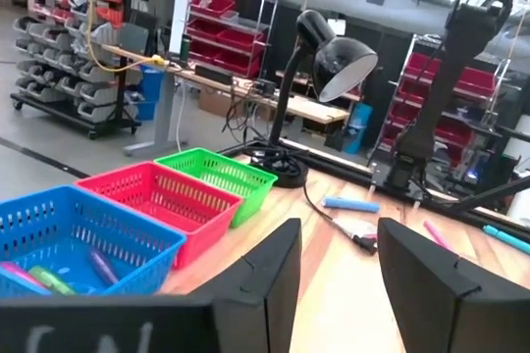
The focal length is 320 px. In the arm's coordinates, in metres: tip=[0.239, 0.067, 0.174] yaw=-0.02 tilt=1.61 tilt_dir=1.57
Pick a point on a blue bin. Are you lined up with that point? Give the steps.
Blue bin: at (65, 229)
Where the gripper would land if lowered straight down: below the image
Offset right in the image ≈ -0.235 m
Offset up in the image ≈ 0.202 m
Image right, in the arm's axes = (cos(yaw), sin(yaw)) = (cos(-0.02), sin(-0.02)) = (1.000, -0.020)
Image up, in the arm's axes = (-sin(yaw), cos(yaw)) = (0.020, 1.000)
Move = offset right × image right + offset up × image up = -0.235 × (1.000, -0.020) + 0.202 × (0.020, 1.000) = (-0.231, 0.207) m
Target = tip + move = (0.239, 0.067) + (-0.231, 0.207) = (0.008, 0.274) m
Distance to move = √((-0.231)² + 0.207²) = 0.310 m
Lined up (within 0.02 m)? 0.310 ≥ 0.02, so no
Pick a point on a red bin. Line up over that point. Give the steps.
Red bin: at (158, 196)
Where the gripper would land if lowered straight down: below the image
Offset right in the image ≈ -0.189 m
Offset up in the image ≈ 0.313 m
Image right, in the arm's axes = (cos(yaw), sin(yaw)) = (cos(-0.02), sin(-0.02)) = (1.000, -0.020)
Image up, in the arm's axes = (-sin(yaw), cos(yaw)) = (0.020, 1.000)
Move = offset right × image right + offset up × image up = -0.189 × (1.000, -0.020) + 0.313 × (0.020, 1.000) = (-0.183, 0.317) m
Target = tip + move = (0.239, 0.067) + (-0.183, 0.317) = (0.056, 0.384) m
Distance to move = √((-0.183)² + 0.317²) = 0.366 m
Lined up before moving (within 0.02 m)? 0.366 ≥ 0.02, so no
